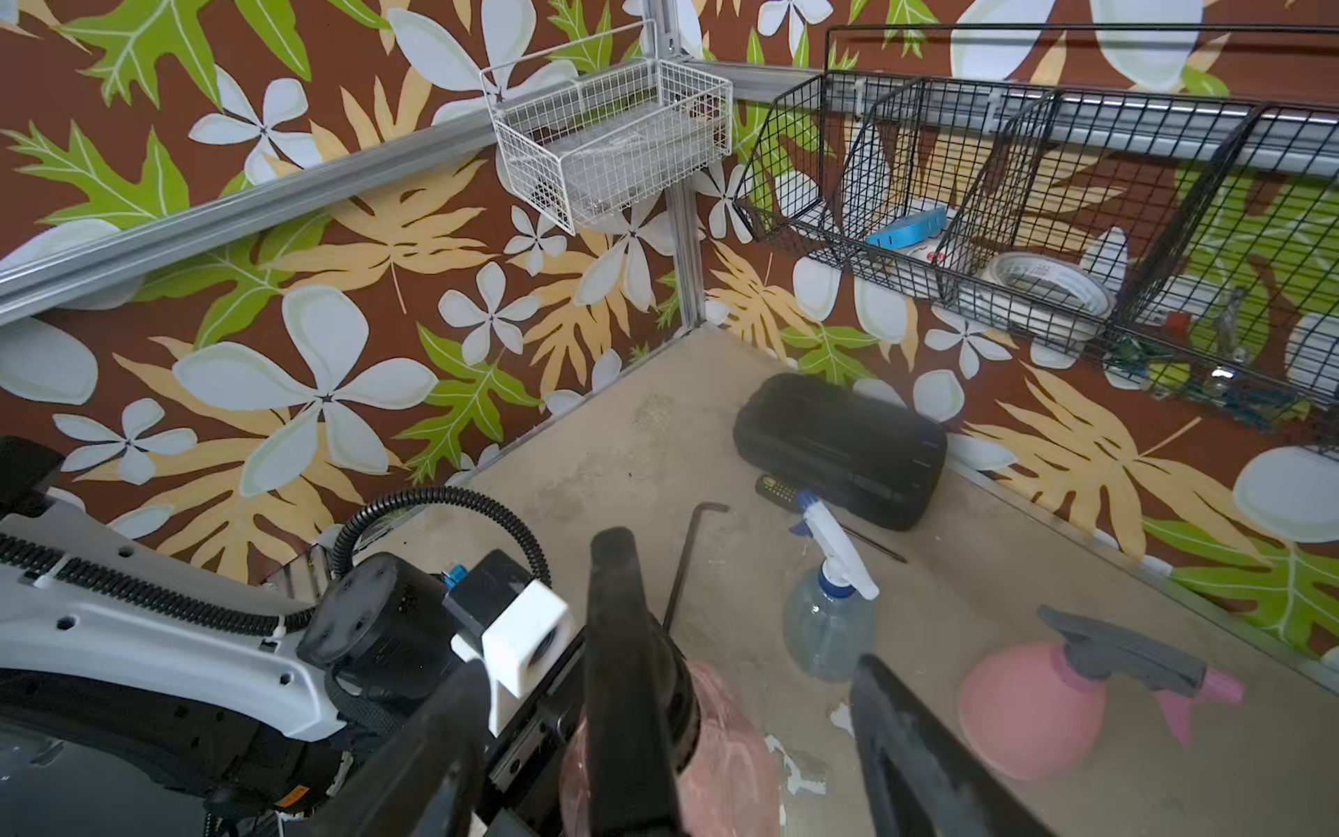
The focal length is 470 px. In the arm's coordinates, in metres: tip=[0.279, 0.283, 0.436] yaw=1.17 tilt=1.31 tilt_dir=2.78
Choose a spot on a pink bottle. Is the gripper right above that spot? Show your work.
Pink bottle: at (1029, 718)
Where the gripper would land: (669, 685)
Offset right in the picture ~ 0.229 m
Offset up in the picture ~ 0.087 m, after correcting for the viewing angle (in raw pixels, the point is below the landing spot)
Picture right, in the arm's axes = (cos(yaw), sin(yaw)) = (cos(1.17), sin(1.17)) = (0.390, 0.921)
Picture up, in the arm's axes = (-sin(yaw), cos(yaw)) = (-0.921, 0.390)
Move = offset right * picture right + offset up * picture up = 0.229 * (0.390, 0.921) + 0.087 * (-0.921, 0.390) = (0.009, 0.245) m
Goal = tip + move = (0.279, 0.283) + (0.009, 0.245) = (0.288, 0.528) m
Length of the move = sqrt(0.009**2 + 0.245**2) = 0.245 m
Lined up (within 0.02 m)? 0.245 >= 0.02, so no
